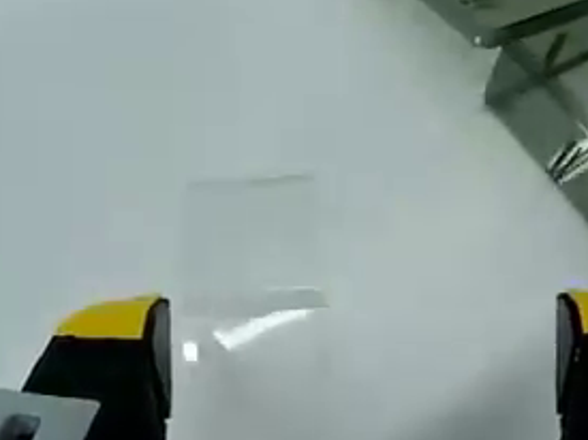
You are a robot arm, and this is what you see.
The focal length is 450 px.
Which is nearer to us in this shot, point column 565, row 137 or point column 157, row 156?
Point column 565, row 137.

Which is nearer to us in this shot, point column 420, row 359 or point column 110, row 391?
Point column 110, row 391.

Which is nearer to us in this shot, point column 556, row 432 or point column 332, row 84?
Point column 556, row 432.

